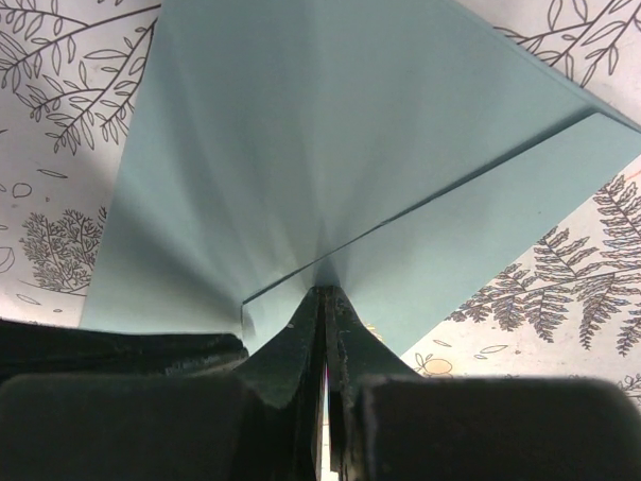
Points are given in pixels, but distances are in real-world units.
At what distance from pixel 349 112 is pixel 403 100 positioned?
0.043 ft

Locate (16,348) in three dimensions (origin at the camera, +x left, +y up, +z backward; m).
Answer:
(0.072, -0.026, -0.109)

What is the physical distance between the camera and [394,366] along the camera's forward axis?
83 millimetres

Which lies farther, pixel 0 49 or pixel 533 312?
pixel 533 312

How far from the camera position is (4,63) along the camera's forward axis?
115 millimetres

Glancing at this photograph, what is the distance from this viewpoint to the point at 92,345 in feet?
0.40

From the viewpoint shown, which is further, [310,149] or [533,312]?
[533,312]

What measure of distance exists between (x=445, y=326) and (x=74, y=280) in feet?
0.43

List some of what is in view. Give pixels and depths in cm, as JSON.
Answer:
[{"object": "envelope", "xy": [322, 140], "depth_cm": 11.6}]

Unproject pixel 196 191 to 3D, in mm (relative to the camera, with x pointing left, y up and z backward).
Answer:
(35, 14, -132)

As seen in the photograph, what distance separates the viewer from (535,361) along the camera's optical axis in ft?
0.53

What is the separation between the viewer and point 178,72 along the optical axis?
0.11 meters

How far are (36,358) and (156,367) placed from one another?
0.101 ft

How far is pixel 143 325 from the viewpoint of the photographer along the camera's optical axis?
0.582 ft

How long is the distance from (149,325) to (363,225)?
9.8 cm

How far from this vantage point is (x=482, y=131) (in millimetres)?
108

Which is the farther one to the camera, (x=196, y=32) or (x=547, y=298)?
(x=547, y=298)

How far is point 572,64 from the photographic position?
0.317ft
